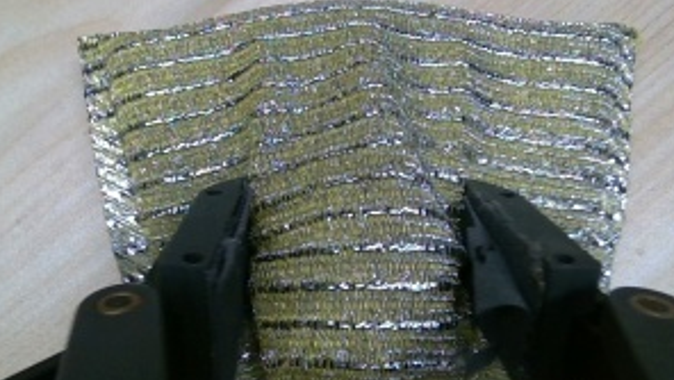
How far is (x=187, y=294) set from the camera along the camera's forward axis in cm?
6.9

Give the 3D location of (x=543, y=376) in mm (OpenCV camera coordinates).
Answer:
(30, 28, 74)

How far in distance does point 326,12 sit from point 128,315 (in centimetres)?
7.0

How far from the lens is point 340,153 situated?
87mm

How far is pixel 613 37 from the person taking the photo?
0.413 feet

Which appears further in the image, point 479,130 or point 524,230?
point 479,130

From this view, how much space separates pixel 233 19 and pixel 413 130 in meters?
0.045

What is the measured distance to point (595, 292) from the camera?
0.070m

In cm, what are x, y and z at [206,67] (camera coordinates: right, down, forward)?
(-2.7, -2.5, 10.1)

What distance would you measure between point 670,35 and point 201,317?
0.437ft

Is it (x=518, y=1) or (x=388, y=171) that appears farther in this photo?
(x=518, y=1)

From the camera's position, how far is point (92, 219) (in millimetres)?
114

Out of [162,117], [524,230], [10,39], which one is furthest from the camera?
[10,39]

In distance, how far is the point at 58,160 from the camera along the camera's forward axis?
11.8 cm

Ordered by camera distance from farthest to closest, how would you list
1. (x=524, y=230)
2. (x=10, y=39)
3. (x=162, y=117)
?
(x=10, y=39) → (x=162, y=117) → (x=524, y=230)

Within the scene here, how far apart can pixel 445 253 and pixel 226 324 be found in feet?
0.122

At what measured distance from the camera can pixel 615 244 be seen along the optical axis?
0.107 meters

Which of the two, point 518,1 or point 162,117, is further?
point 518,1

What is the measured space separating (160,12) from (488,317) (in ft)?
0.355

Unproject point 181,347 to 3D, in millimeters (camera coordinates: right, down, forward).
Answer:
(-23, 23, 71)

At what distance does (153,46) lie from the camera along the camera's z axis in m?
0.102

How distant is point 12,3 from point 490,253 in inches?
5.27

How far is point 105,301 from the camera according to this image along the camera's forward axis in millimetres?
66
